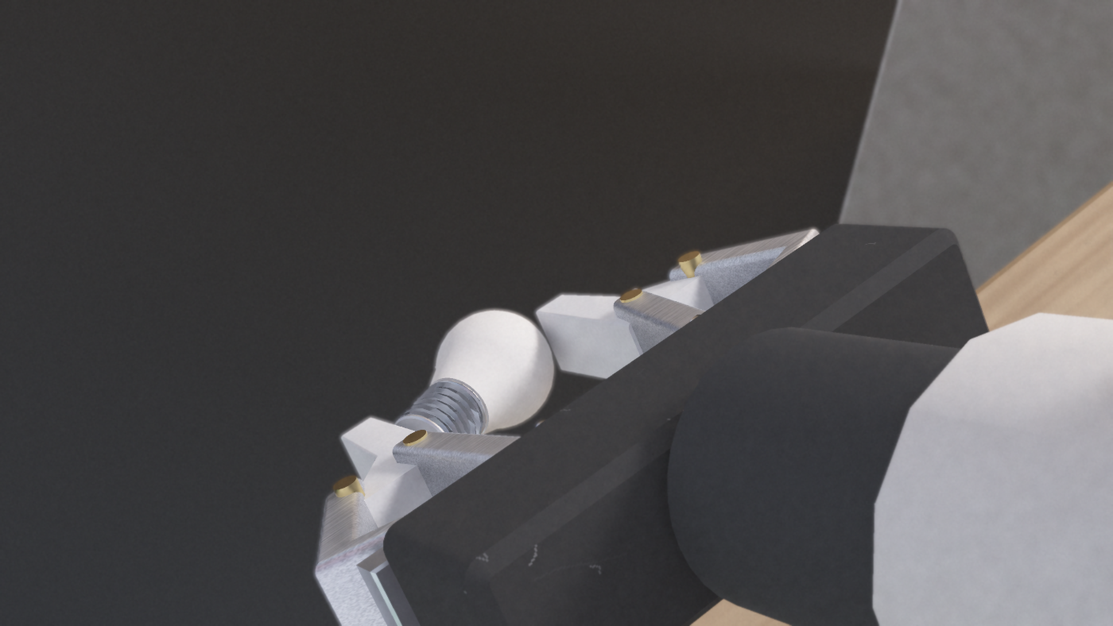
Which would the camera see as farther away: pixel 465,535 or the bulb at 485,376? Format: JSON
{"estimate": "bulb at 485,376"}
Need the farther of pixel 543,414 and pixel 987,564 from the camera. Format: JSON
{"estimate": "pixel 543,414"}
Estimate the camera's range to pixel 521,396. Give it in m. Format: JSON
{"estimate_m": 0.323}
What's the camera's distance to pixel 539,365 (m)? Format: JSON
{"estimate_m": 0.324}
What's the range from the camera to pixel 432,464 (m)? Format: JSON
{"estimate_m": 0.279}
So how far is the bulb at 485,376 from pixel 546,351 (m)? Format: JSON
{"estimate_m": 0.016}
